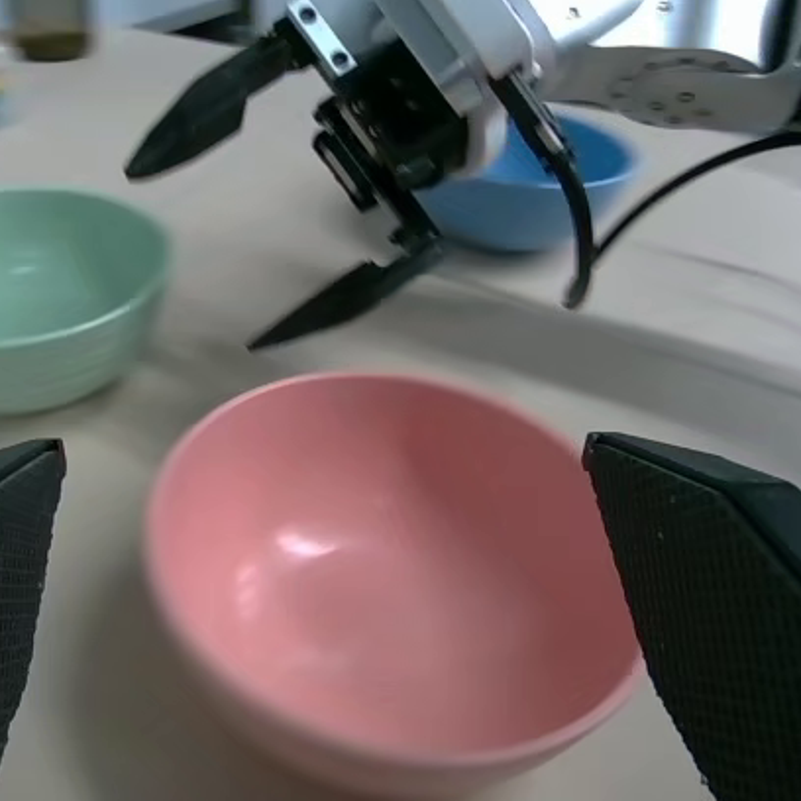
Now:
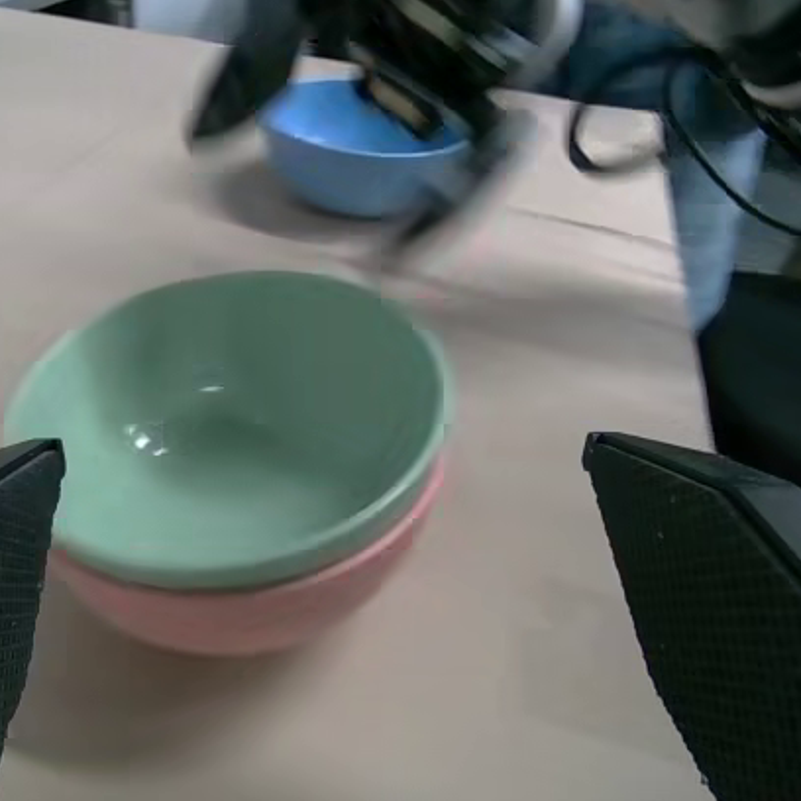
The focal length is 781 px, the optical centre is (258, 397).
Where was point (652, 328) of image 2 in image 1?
out of view
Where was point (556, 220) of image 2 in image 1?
[721, 267]
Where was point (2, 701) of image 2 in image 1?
on the gripper
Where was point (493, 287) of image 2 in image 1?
[650, 338]
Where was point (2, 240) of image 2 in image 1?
hidden
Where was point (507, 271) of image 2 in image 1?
[666, 322]
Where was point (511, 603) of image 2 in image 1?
hidden
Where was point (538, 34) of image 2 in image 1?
moved
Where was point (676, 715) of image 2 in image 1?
on the gripper
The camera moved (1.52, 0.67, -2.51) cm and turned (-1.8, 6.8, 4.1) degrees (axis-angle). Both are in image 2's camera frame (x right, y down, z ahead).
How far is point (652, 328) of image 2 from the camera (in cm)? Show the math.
Same point in image 1: out of view, so can't triangulate
Depth ≈ 39.9 cm
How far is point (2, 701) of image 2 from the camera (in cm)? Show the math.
Same point in image 1: it moves with the camera, so can't triangulate
Depth ≈ 7.8 cm
